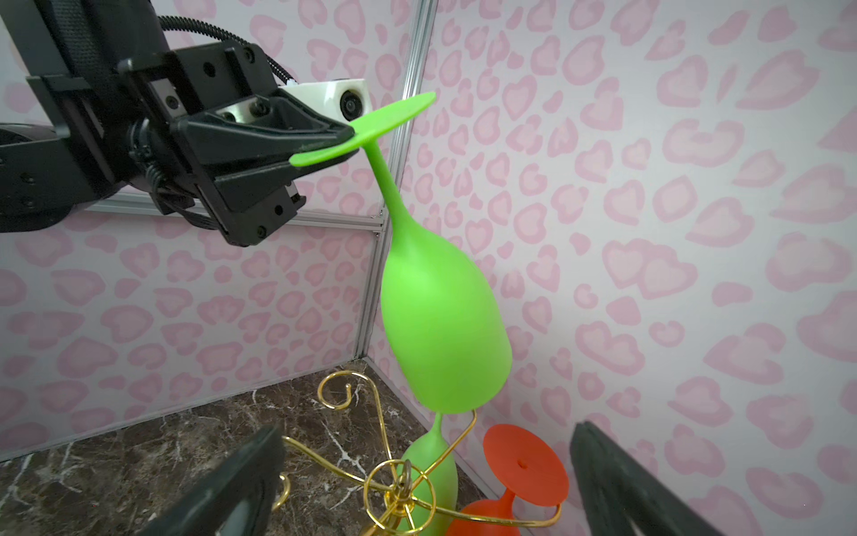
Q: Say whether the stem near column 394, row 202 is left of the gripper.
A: yes
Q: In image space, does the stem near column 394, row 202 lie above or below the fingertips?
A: above
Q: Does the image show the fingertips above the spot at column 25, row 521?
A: yes
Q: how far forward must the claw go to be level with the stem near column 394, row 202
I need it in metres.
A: about 0.100m
